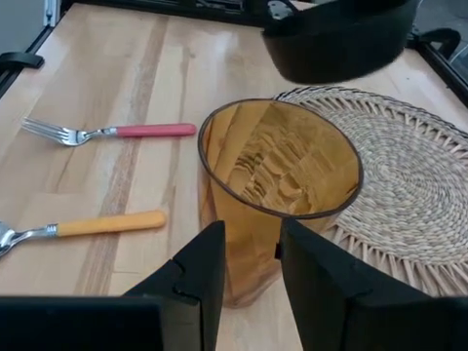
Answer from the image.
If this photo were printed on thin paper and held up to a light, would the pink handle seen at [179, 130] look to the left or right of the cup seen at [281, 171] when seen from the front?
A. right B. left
B

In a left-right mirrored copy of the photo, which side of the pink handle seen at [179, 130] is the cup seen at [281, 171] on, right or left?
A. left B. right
A

